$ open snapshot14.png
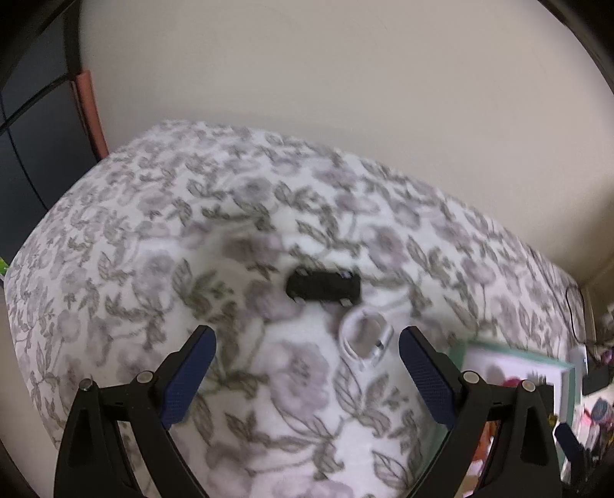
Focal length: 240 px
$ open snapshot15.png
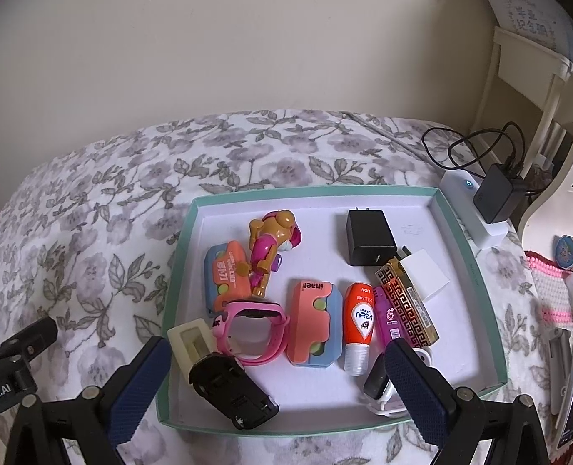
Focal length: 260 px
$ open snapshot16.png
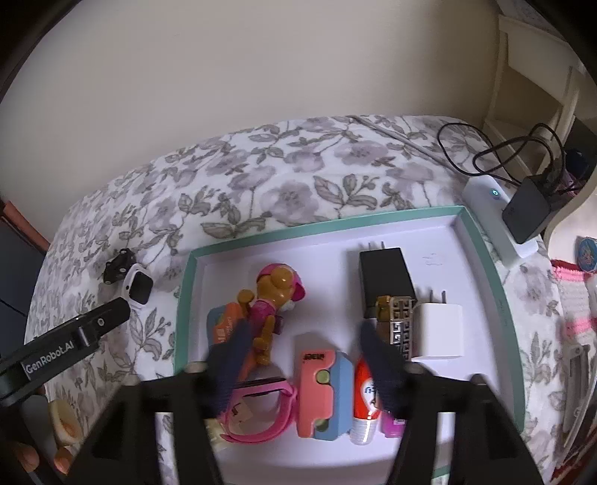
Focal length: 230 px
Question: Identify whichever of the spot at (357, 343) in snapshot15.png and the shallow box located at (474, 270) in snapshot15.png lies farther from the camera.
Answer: Measured from the camera, the farther of the spot at (357, 343) in snapshot15.png and the shallow box located at (474, 270) in snapshot15.png is the shallow box located at (474, 270) in snapshot15.png.

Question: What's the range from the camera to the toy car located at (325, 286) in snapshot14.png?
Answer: The z-distance from the camera to the toy car located at (325, 286) in snapshot14.png is 0.223 m.

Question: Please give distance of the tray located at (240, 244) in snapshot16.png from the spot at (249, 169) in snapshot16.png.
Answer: A string stretched from the tray located at (240, 244) in snapshot16.png to the spot at (249, 169) in snapshot16.png would measure 0.148 m.

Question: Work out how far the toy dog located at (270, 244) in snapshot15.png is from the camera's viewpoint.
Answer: The toy dog located at (270, 244) in snapshot15.png has a depth from the camera of 0.213 m.

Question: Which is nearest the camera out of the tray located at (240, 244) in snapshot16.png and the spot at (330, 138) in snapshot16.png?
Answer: Depth-wise, of the tray located at (240, 244) in snapshot16.png and the spot at (330, 138) in snapshot16.png, the nearer is the tray located at (240, 244) in snapshot16.png.

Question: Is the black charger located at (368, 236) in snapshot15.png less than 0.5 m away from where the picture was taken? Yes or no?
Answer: yes

